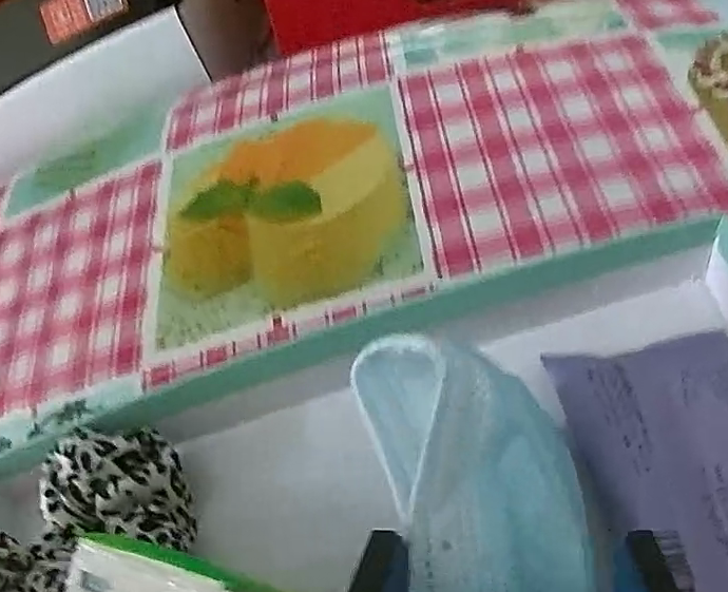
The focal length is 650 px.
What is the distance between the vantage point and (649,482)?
14.9 centimetres

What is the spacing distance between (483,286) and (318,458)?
0.07 metres

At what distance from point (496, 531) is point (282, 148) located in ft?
0.71

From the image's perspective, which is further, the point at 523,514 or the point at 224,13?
the point at 224,13

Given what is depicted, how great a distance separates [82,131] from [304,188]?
223 mm

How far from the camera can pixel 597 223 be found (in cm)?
22.5

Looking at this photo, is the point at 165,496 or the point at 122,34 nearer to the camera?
the point at 165,496

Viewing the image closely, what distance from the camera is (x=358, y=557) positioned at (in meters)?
0.18

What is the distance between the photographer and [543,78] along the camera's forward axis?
27.7cm

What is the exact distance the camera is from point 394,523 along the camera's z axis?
0.18 meters

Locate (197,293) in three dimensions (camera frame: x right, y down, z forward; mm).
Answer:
(-69, -2, 262)

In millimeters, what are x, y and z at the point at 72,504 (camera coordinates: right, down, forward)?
(-99, 63, 190)

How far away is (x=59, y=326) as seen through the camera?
0.922 ft

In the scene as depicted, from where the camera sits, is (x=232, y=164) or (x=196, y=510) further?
(x=232, y=164)

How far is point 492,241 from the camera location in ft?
0.77

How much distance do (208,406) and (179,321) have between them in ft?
0.18

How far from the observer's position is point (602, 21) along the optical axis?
295 mm

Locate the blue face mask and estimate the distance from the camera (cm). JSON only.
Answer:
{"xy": [490, 493], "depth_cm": 12.9}
